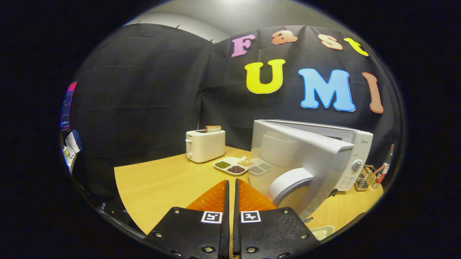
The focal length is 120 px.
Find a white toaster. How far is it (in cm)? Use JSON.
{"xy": [205, 144], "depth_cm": 53.8}
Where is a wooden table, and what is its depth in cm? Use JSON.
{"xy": [158, 183], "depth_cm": 31.6}
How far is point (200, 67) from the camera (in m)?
0.899
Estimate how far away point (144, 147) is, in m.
0.675
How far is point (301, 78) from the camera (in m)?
0.554
